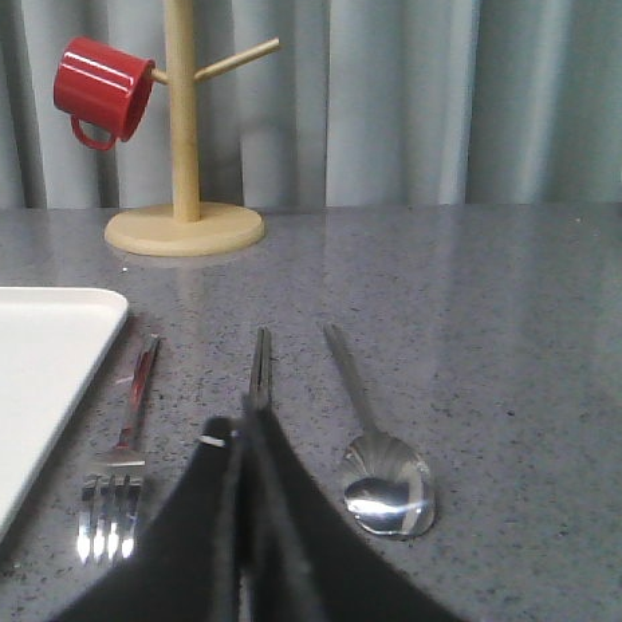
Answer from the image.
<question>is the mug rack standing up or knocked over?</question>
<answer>The mug rack is standing upright.</answer>
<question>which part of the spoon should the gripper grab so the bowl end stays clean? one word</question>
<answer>Handle</answer>
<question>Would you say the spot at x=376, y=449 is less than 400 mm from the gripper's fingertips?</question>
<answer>yes</answer>
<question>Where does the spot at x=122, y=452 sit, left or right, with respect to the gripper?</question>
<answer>I'd say left.</answer>
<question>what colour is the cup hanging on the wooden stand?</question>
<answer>The hanging cup is red.</answer>
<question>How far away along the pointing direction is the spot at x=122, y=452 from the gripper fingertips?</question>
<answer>150 mm more.</answer>
